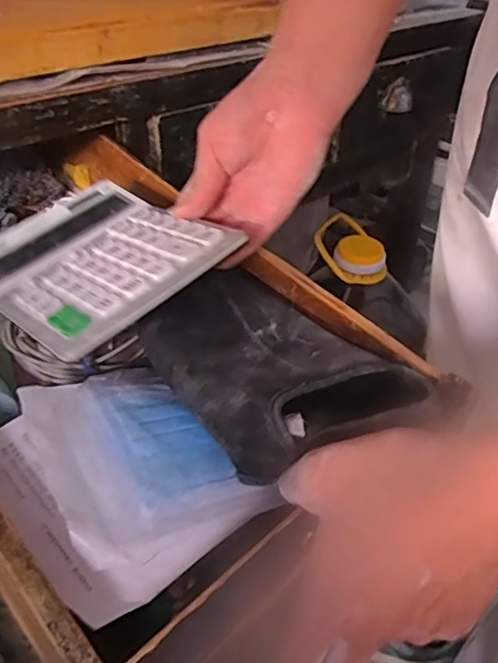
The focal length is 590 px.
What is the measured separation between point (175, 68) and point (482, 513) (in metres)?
0.501

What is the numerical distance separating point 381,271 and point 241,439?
30.87 inches

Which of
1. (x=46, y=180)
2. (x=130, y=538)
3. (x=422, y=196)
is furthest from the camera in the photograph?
(x=422, y=196)

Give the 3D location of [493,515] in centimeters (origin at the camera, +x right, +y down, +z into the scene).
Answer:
(9.9, 7.4, 24.3)

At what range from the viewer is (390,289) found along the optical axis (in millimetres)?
1058

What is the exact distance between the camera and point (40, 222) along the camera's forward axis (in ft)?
1.610

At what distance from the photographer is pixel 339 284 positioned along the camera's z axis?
42.44 inches

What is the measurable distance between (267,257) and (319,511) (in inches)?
9.30

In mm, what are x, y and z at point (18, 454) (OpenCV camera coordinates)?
(-135, 72, 355)

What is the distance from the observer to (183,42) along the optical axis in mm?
589

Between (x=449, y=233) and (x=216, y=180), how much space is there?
9.03 inches

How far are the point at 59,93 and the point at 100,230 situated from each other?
138 mm

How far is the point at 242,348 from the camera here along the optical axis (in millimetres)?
399

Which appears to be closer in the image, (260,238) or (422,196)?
(260,238)

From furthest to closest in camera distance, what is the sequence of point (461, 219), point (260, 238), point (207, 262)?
point (461, 219)
point (260, 238)
point (207, 262)

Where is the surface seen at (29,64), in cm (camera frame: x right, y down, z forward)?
(-18.8, -22.9, 49.7)

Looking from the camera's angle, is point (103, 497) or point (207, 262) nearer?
point (103, 497)

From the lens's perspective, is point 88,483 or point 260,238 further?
point 260,238

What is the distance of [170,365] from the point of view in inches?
14.89

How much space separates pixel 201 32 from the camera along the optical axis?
599 millimetres

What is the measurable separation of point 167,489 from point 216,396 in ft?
0.179

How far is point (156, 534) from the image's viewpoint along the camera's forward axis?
0.322 metres

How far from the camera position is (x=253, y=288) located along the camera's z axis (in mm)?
460
